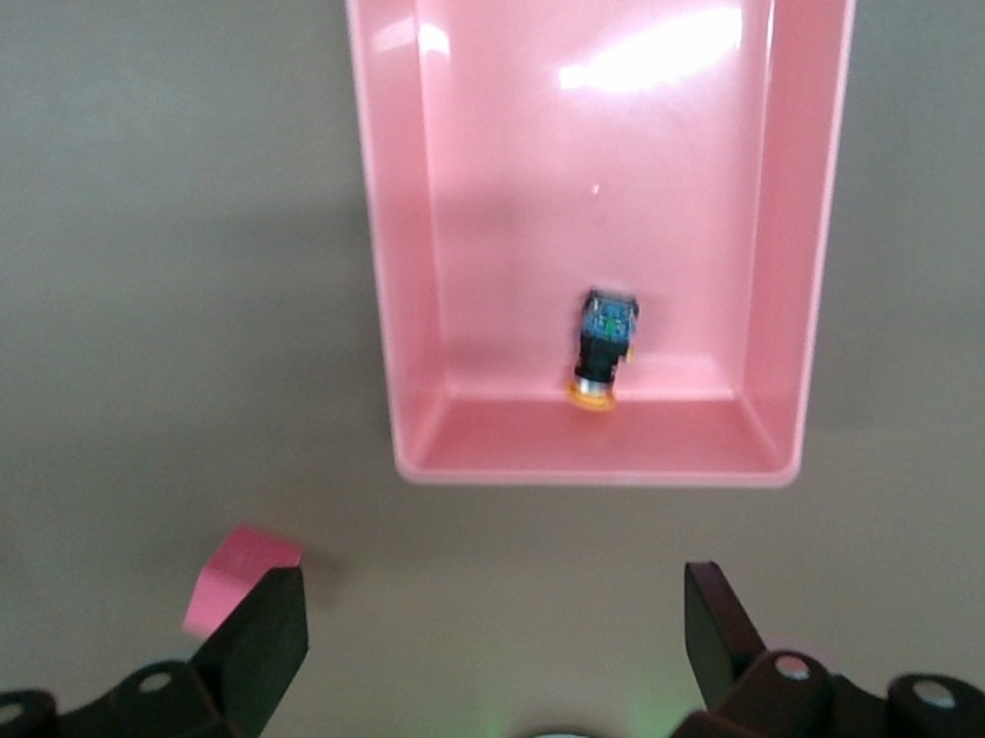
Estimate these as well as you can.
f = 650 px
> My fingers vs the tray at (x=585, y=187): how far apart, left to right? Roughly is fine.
right: 4 cm
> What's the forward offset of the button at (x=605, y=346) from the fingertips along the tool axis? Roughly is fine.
27 cm
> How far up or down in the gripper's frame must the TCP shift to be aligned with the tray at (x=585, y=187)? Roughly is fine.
up: 13 cm
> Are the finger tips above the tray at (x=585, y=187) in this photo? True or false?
false
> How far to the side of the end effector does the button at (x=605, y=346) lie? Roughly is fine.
right: 6 cm
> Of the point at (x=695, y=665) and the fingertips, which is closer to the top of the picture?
the fingertips
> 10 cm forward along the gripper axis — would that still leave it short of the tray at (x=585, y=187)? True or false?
true
